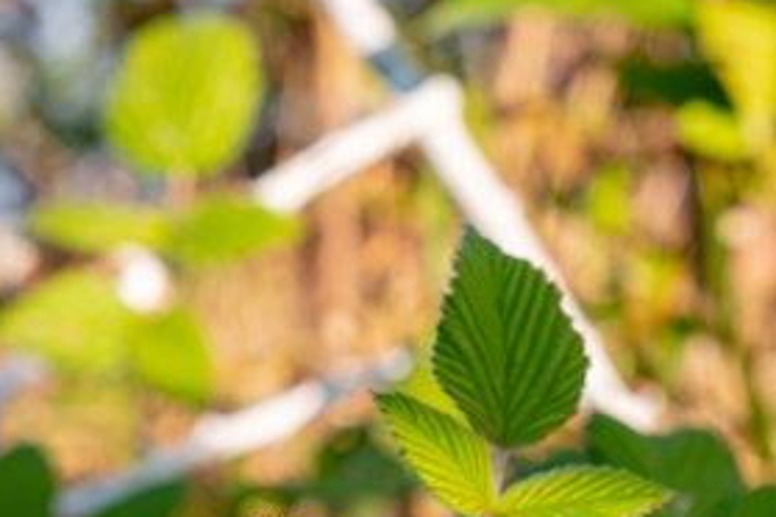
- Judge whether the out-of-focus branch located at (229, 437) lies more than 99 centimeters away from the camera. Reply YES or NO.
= NO
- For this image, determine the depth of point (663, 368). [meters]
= 0.593
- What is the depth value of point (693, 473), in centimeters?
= 27.7
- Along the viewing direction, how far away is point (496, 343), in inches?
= 8.3
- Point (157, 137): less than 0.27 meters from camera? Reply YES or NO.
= NO
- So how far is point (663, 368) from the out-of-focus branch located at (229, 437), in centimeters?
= 21.9
